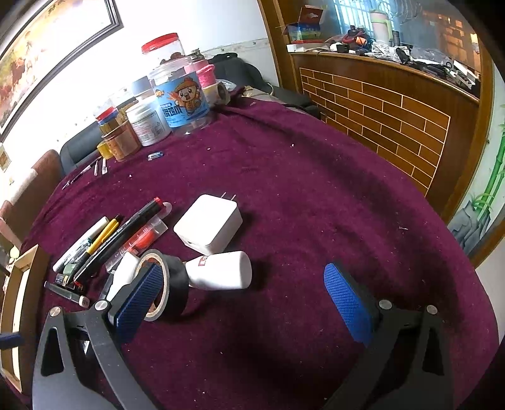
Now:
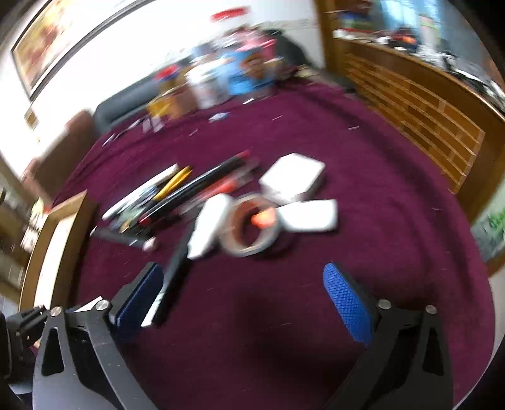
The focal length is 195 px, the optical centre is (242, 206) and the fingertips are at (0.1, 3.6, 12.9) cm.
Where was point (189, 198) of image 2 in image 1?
[116, 250]
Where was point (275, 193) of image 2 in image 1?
[189, 243]
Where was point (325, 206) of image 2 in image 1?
[233, 260]
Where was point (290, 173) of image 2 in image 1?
[202, 218]
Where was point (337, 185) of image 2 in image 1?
[267, 221]
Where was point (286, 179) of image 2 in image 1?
[198, 226]
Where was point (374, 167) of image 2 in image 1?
[317, 189]
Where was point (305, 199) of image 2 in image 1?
[214, 251]
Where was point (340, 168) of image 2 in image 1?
[274, 199]
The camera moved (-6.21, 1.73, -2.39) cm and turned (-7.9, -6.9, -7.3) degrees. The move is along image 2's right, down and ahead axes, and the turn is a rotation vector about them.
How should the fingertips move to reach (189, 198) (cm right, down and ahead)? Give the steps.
Match in image 1: (116, 250)
Lens distortion: too large to triangulate
Depth by eye ≈ 21.1 cm
Right of the camera ≈ -5.9 cm
Down from the camera ≈ -1.0 cm
From the fingertips = (right, down, depth) − fingertips = (-5.9, -1.0, 21.1) − (0.1, 3.6, 12.9) = (-6.0, -4.6, 8.2) cm
Between the fingers? no
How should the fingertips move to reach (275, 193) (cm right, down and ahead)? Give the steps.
Match in image 1: (189, 243)
Lens distortion: small
With the camera's turn undone = (189, 243) rotated by (7.9, 6.9, 7.3) degrees = (212, 210)
Shift in x = 212 − 275 = -63 px
Pixels from centre = 212 − 242 = -30 px
Depth = (focal length × move right − pixels from centre × move ahead) ÷ shift = (195 × (-6.21) − (-30) × (-2.39)) ÷ (-63) = (-1210.95 − 71.7) ÷ (-63) = -1282.65 ÷ (-63) = 20.4 cm
Right of the camera = (x − centre x) × depth ÷ focal length = (275 − 242) × 20.4 ÷ 195 = 3.5 cm
Down from the camera = (y − centre y) × depth ÷ focal length = (193 − 206) × 20.4 ÷ 195 = -1.4 cm
From the fingertips = (right, down, depth) − fingertips = (3.5, -1.4, 20.4) − (0.1, 3.6, 12.9) = (3.4, -5.0, 7.5) cm
Between the fingers? no
